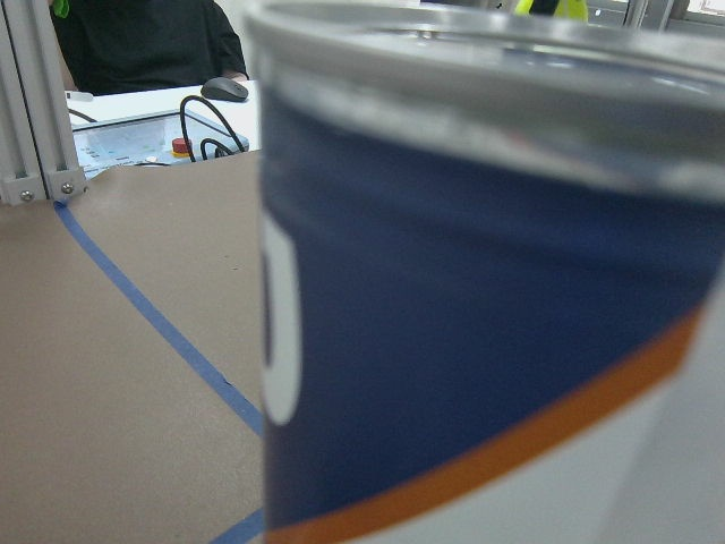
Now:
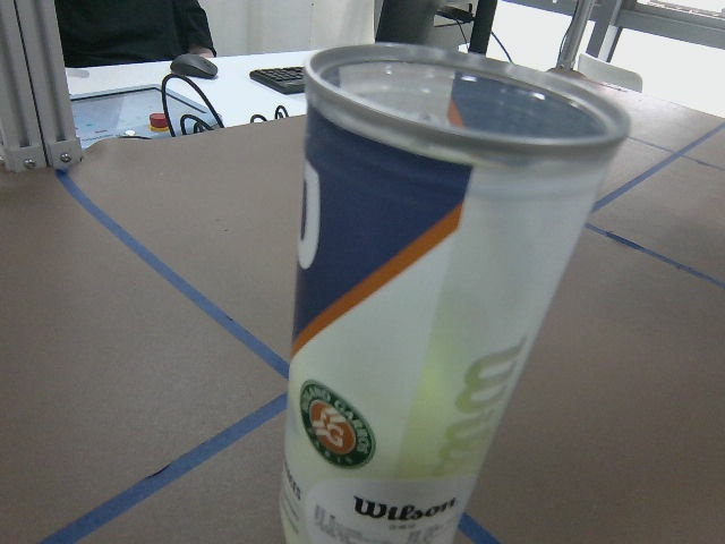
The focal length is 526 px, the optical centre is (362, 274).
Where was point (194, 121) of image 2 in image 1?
[214, 146]
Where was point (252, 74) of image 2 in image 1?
hidden
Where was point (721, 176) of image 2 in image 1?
out of view
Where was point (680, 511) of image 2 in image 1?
out of view
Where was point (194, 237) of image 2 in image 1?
[196, 278]
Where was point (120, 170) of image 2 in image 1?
[125, 201]
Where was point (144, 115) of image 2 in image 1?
[168, 140]
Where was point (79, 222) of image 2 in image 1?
[70, 262]
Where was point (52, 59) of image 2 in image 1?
[49, 81]
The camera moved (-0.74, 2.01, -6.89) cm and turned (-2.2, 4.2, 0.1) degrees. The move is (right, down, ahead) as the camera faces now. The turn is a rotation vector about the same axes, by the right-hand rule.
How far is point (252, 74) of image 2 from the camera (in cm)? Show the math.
Match in image 1: hidden, so can't triangulate
Depth by eye: about 124.0 cm
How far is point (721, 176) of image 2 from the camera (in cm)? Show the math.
Match in image 1: out of view, so can't triangulate
Depth by eye: about 76.9 cm
